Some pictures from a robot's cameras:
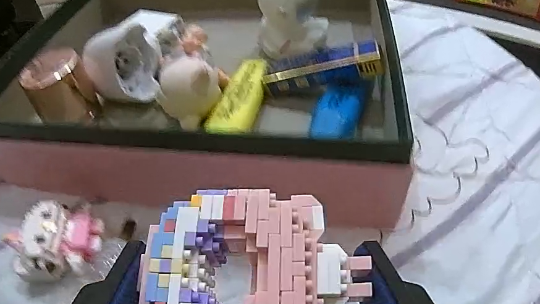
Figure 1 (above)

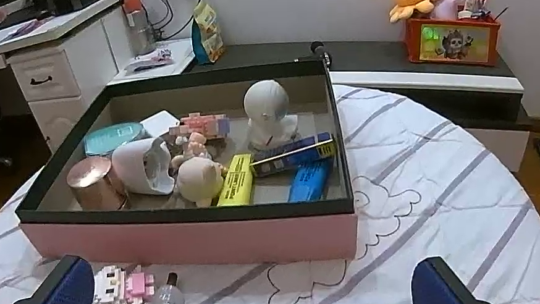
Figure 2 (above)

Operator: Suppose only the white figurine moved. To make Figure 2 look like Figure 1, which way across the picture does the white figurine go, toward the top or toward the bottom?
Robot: toward the top
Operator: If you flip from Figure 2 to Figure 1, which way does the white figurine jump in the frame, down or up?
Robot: up
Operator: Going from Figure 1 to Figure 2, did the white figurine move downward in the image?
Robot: yes
